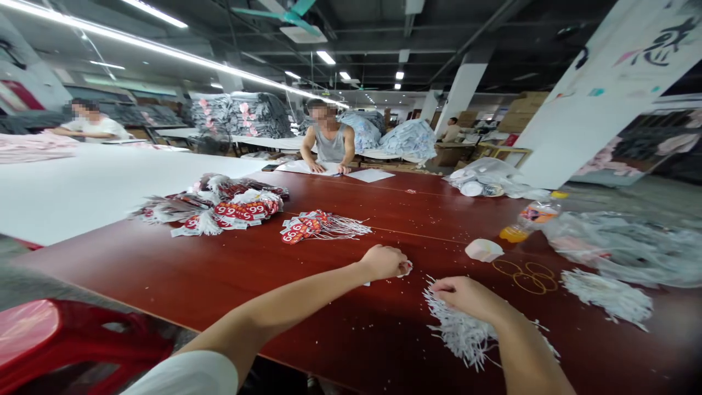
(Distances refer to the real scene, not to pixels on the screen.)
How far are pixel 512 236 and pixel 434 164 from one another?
596.2cm

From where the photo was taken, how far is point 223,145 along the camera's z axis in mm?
2083

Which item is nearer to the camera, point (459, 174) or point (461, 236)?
point (461, 236)

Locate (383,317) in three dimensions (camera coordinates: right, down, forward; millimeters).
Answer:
(79, 321, 358)

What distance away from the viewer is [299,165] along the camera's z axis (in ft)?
4.354

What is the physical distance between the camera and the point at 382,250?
16.74 inches

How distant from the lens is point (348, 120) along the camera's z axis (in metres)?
2.629

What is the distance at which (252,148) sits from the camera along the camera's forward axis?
15.720ft

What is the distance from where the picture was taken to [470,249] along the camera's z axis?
538 mm

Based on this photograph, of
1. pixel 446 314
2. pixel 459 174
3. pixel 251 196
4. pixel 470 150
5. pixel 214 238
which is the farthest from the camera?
pixel 470 150

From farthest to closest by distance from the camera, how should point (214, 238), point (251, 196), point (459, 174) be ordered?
1. point (459, 174)
2. point (251, 196)
3. point (214, 238)

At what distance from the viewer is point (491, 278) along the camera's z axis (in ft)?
1.542

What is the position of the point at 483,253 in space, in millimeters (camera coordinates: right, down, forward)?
(399, 200, 500)

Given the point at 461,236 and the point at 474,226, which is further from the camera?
the point at 474,226

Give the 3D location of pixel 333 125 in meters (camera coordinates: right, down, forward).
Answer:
(-0.098, -0.796, 1.349)

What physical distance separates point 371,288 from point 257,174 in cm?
119.0

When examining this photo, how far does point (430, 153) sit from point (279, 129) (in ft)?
9.269

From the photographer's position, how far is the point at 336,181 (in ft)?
3.797

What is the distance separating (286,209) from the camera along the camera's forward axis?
2.505 feet

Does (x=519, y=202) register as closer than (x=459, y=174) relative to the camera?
Yes

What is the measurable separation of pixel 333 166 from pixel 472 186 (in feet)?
3.057

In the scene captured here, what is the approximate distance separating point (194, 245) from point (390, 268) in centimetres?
61.5

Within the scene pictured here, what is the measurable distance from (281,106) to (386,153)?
2099 millimetres
